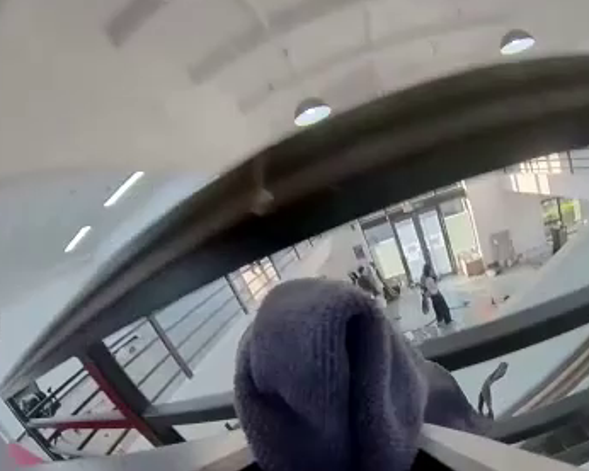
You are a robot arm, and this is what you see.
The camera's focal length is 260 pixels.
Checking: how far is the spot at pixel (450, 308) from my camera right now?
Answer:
554.0 cm
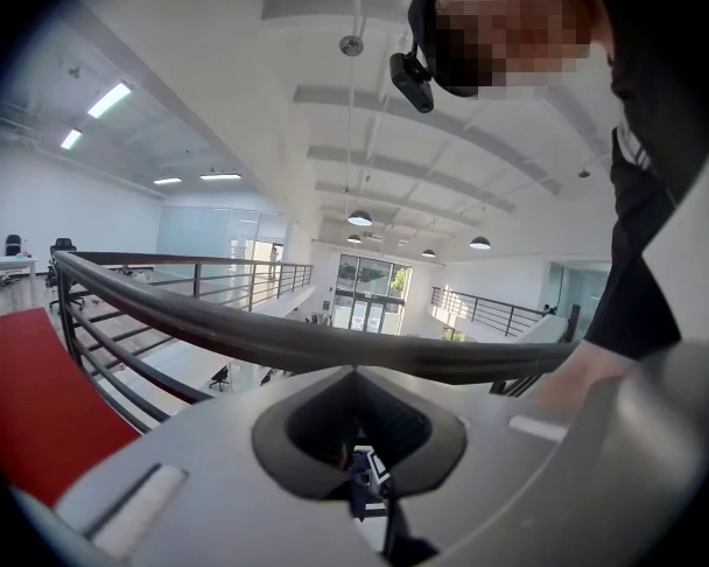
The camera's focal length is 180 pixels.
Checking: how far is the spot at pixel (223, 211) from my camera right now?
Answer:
444.0 cm
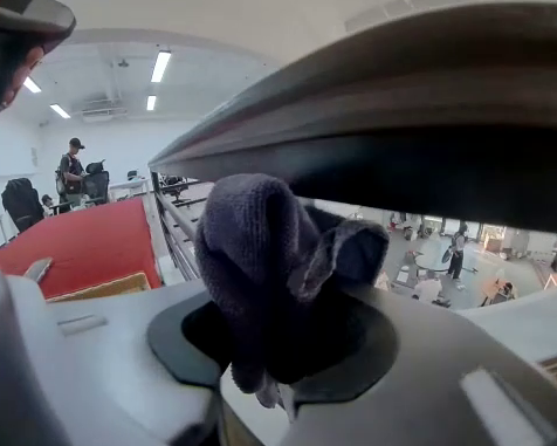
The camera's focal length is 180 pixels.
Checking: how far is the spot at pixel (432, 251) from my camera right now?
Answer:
494.9 cm
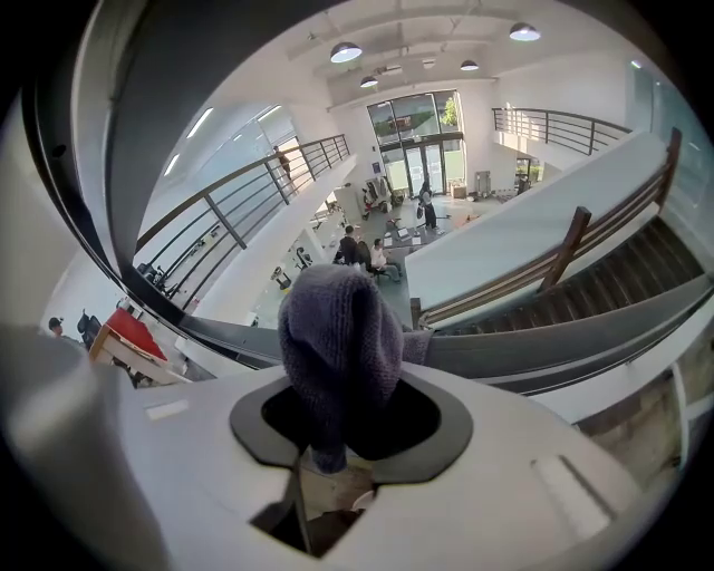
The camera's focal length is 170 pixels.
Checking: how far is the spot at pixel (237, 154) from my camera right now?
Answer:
374.5 cm
